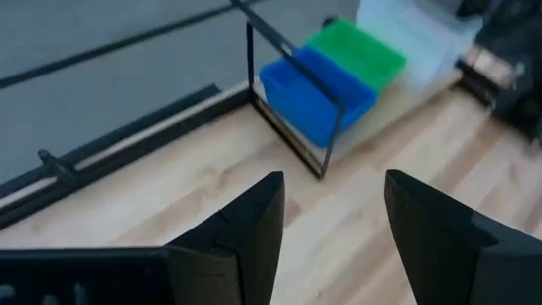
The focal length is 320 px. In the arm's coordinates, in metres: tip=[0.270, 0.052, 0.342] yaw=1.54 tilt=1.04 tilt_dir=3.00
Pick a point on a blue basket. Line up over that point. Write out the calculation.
Blue basket: at (292, 107)
Spot straight below the gripper: below the picture
Offset right in the picture ≈ 0.018 m
Offset up in the picture ≈ 0.275 m
Picture right, in the arm's axes = (cos(yaw), sin(yaw)) = (cos(1.54), sin(1.54)) = (0.031, 1.000)
Picture up, in the arm's axes = (-sin(yaw), cos(yaw)) = (-1.000, 0.031)
Move = offset right × picture right + offset up × picture up = 0.018 × (0.031, 1.000) + 0.275 × (-1.000, 0.031) = (-0.274, 0.027) m
Target = tip + move = (0.270, 0.052) + (-0.274, 0.027) = (-0.004, 0.079) m
Length of the move = √((-0.274)² + 0.027²) = 0.275 m
Lined up before the move (within 0.02 m)? 0.275 ≥ 0.02, so no
